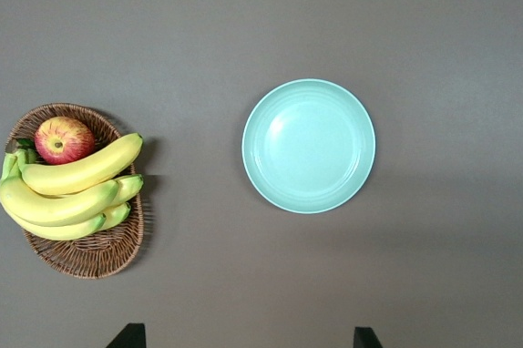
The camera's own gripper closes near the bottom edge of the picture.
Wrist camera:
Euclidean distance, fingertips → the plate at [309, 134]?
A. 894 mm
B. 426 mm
B.
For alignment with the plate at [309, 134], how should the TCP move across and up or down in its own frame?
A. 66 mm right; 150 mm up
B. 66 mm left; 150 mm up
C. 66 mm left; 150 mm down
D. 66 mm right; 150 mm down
A.
